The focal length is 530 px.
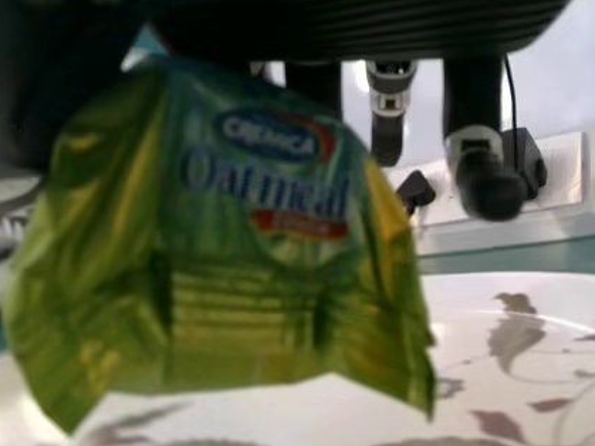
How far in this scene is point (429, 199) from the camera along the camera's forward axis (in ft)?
1.80

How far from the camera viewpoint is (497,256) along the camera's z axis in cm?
46.7

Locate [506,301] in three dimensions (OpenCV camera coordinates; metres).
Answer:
(0.091, 0.035, 0.221)

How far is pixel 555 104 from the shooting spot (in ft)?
1.73

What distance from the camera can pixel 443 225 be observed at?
0.53m

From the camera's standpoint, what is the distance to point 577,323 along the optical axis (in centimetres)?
17.0

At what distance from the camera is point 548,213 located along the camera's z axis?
0.45 meters

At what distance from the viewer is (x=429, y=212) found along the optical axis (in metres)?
0.54

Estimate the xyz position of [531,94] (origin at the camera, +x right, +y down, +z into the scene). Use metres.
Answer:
(0.258, -0.142, 0.545)

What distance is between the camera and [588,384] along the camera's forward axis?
12.2 cm

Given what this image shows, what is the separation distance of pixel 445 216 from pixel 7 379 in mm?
423

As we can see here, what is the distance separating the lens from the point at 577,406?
0.11 m

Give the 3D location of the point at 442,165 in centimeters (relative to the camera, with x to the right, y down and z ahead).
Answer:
(15.9, -6.3, 57.2)
